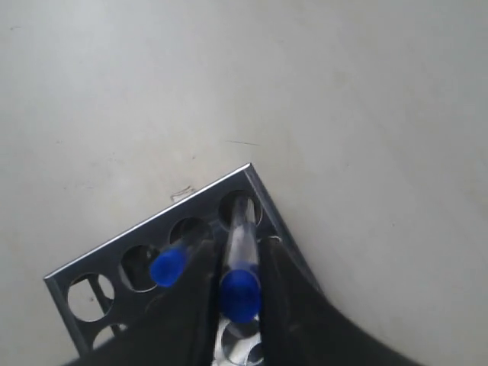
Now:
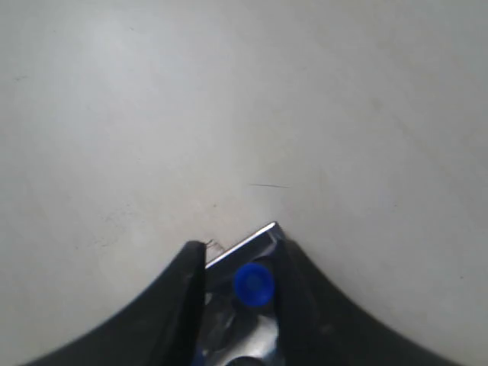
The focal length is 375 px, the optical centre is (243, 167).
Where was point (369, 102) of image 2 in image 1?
[332, 75]
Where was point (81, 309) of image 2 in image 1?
[69, 241]
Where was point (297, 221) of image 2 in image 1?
[264, 174]
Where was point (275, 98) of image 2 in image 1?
[251, 66]
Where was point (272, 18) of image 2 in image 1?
out of view
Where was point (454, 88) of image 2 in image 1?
[402, 69]
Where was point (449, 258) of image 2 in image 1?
[385, 209]
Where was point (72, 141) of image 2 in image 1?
[62, 91]
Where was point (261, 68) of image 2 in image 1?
[240, 37]
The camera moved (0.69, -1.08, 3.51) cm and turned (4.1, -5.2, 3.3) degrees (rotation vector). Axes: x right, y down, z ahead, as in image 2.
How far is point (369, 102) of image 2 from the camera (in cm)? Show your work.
In image 1: (332, 75)
Lens distortion: small
Without the rotation = (332, 75) rotated by (-4.1, 5.2, -3.3) degrees = (362, 95)
Disparity in x = 362 - 369 = -7 px, too small to triangulate
Estimated depth ≈ 24.8 cm
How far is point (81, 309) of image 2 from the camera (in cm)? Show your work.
In image 1: (69, 241)
Lens distortion: small
Without the rotation = (69, 241) rotated by (-4.1, 5.2, -3.3) degrees = (111, 275)
Disparity in y = 275 - 309 = -34 px
Pixels from centre = 275 - 167 = 108 px
Depth = (focal length × move down - pixels from centre × move ahead) / disparity = (375 × (-1.08) - 108 × 3.51) / (-34) = (-405 - 379.08) / (-34) = -784.08 / (-34) = 23.1 cm
